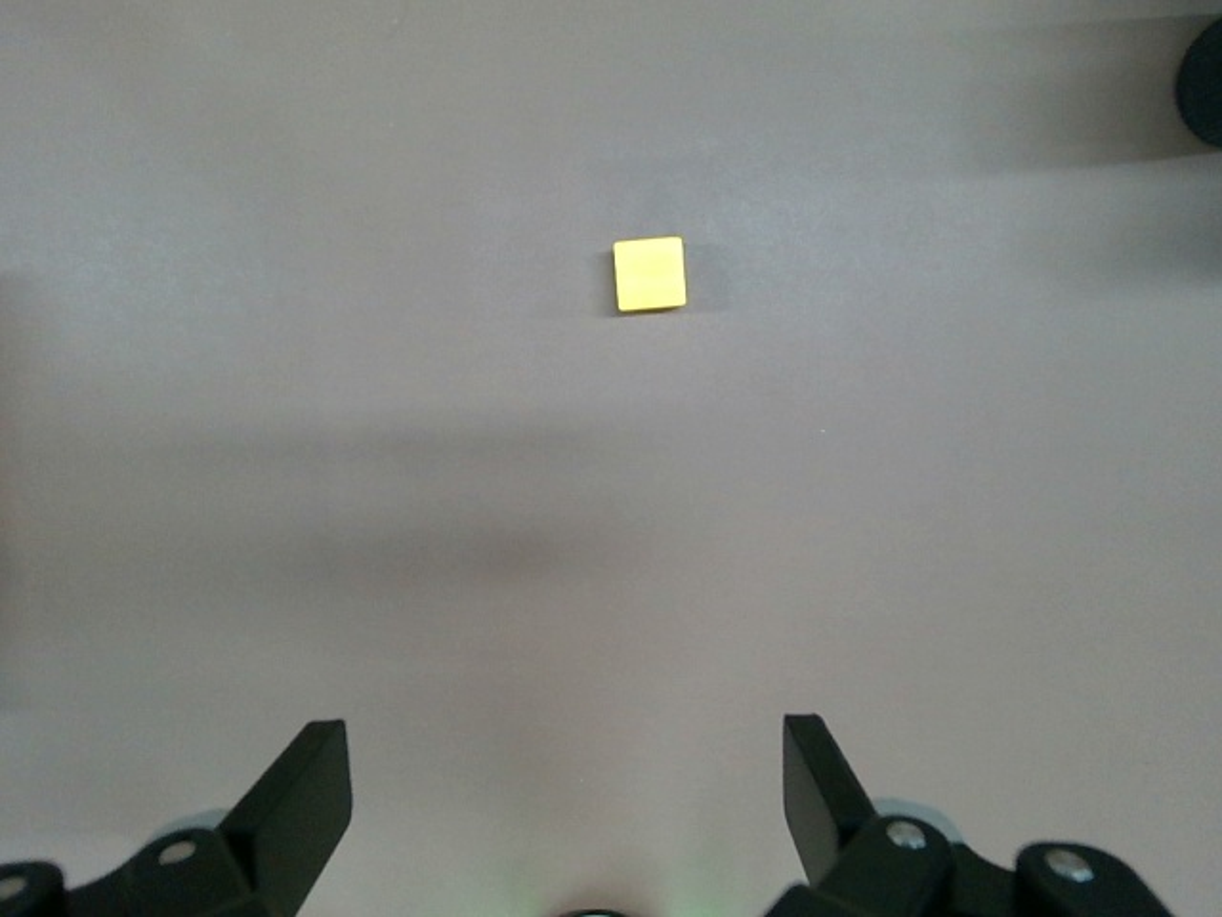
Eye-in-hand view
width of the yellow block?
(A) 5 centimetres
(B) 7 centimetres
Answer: A
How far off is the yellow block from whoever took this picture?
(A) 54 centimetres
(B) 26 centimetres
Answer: A
